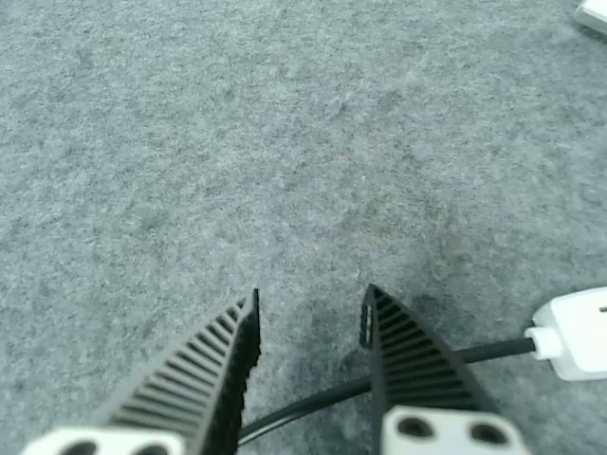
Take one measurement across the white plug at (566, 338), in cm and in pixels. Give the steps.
True size ≈ 3.0 cm
Opposite edges: (566, 295), (566, 379)
Apparent size = 379 − 295 = 84 px
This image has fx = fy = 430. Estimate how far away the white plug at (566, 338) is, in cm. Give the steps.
Distance = focal length × true size ÷ apparent size = 430 × 3.0 ÷ 84 = 15.4 cm
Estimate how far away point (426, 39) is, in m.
0.271
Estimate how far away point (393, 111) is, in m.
0.242
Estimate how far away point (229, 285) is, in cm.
19.6
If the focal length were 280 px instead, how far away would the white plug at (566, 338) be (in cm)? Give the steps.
Distance = focal length × true size ÷ apparent size = 280 × 3.0 ÷ 84 = 10.0 cm
